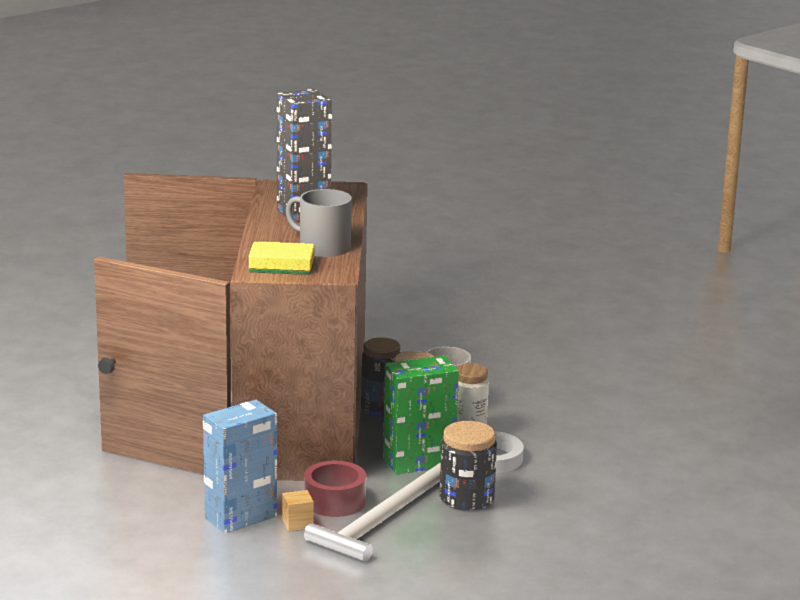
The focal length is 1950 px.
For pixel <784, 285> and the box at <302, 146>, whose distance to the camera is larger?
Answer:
Pixel <784, 285>
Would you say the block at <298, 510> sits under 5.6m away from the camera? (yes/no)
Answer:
Yes
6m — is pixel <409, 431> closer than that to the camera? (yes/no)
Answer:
Yes
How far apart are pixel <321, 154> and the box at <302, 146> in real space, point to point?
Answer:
0.04m
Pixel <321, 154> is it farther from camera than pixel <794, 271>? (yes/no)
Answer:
No
